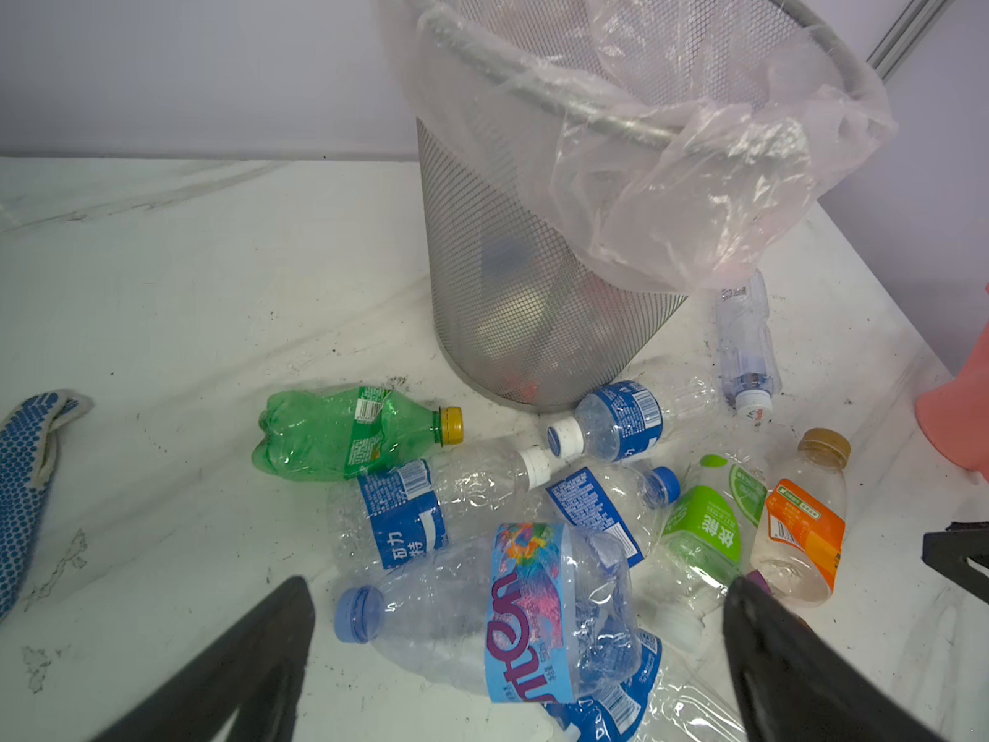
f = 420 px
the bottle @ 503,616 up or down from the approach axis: down
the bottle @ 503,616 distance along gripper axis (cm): 9.3
